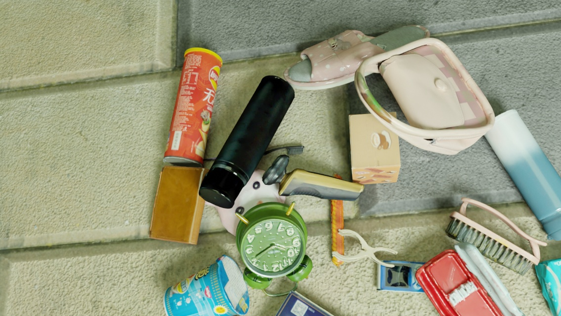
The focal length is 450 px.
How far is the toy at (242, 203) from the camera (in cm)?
78.1
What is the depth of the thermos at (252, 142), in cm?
77.2
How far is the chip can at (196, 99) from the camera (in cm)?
82.7
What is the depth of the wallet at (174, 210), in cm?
78.8
